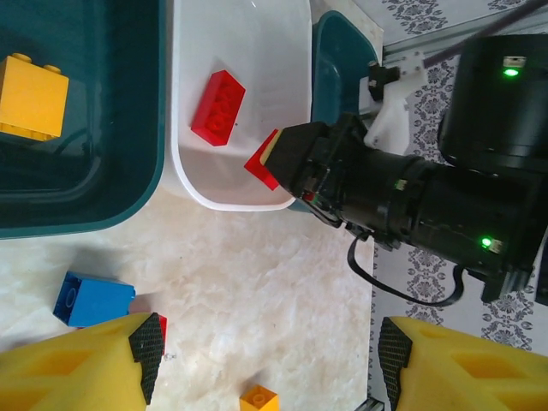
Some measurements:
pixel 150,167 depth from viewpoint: 22.6cm
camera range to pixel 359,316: 60.1cm
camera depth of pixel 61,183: 23.6cm
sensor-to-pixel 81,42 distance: 24.3cm
